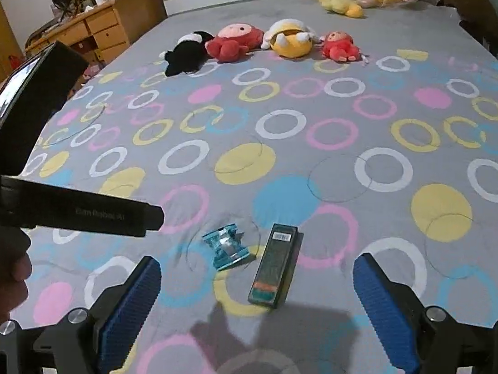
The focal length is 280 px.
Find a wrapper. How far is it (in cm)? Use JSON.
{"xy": [226, 247], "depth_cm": 37.6}
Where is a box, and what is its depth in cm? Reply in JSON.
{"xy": [274, 273], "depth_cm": 35.1}
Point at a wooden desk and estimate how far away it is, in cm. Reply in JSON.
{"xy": [96, 25], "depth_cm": 142.5}
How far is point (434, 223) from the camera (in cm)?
36.5
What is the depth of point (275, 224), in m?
0.401
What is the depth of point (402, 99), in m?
0.587
